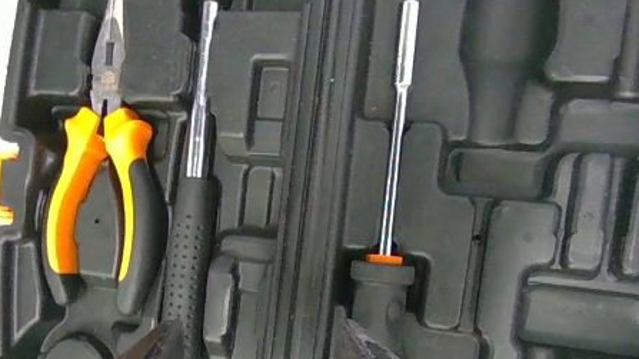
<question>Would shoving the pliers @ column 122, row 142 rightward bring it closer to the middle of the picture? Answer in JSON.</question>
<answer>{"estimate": "yes"}</answer>
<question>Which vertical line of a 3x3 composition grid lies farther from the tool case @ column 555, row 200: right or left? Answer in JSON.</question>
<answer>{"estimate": "left"}</answer>
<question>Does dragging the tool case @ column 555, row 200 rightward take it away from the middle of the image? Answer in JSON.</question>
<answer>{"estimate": "yes"}</answer>
